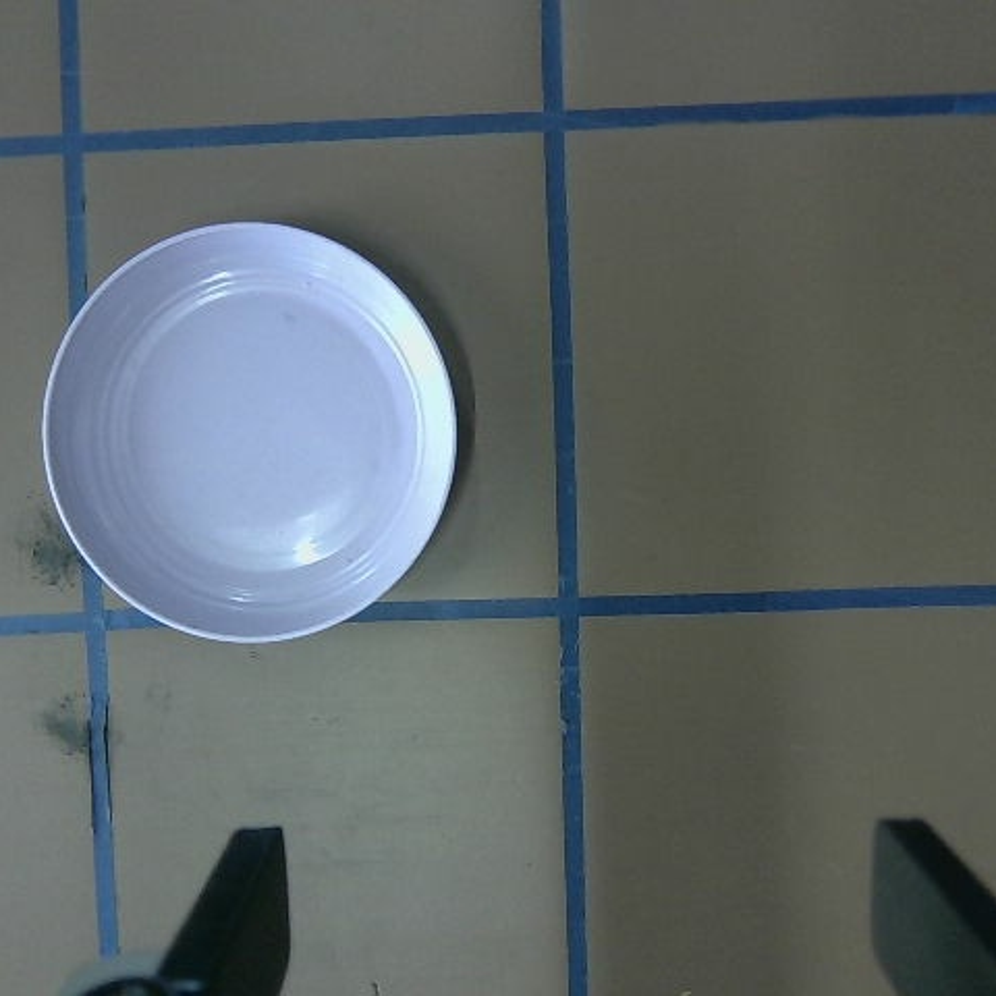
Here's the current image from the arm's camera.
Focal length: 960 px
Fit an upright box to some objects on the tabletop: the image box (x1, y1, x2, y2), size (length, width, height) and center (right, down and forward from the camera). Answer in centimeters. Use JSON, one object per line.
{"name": "white plate", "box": [44, 222, 454, 641], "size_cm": [19.5, 19.2, 2.4], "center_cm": [-12.0, -3.1, 47.3]}

